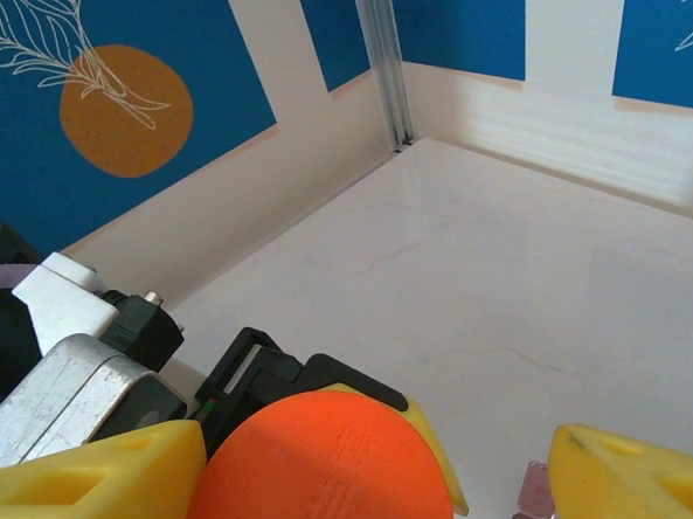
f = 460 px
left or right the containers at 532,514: right
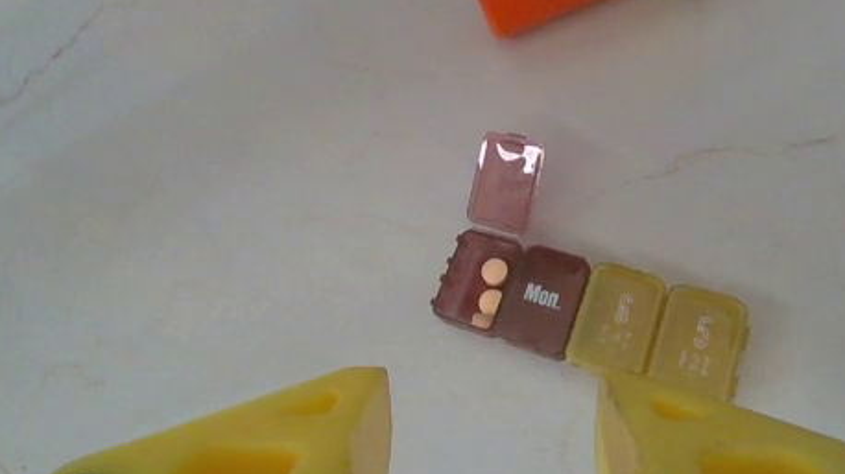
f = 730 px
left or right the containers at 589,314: right
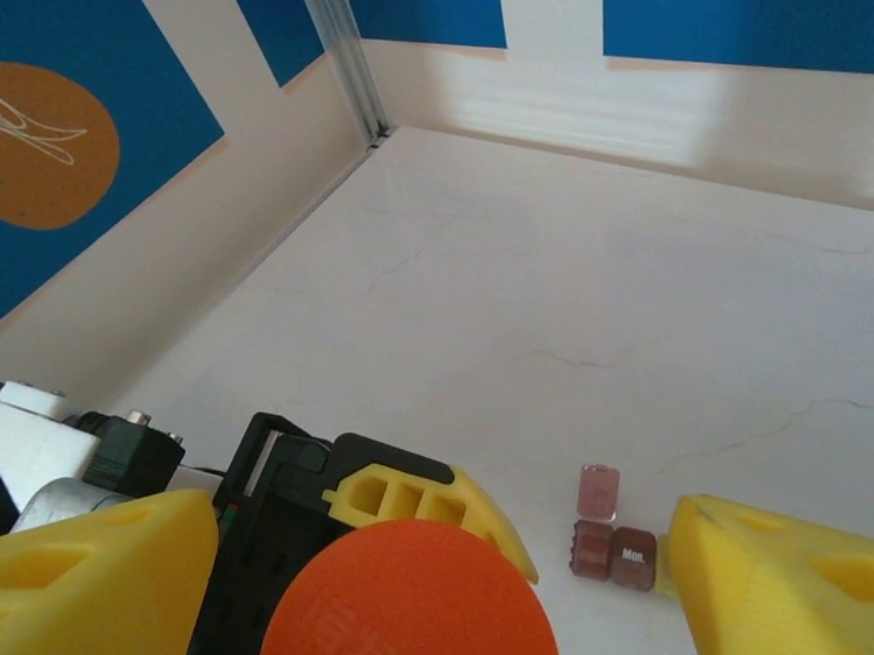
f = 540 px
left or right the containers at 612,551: right
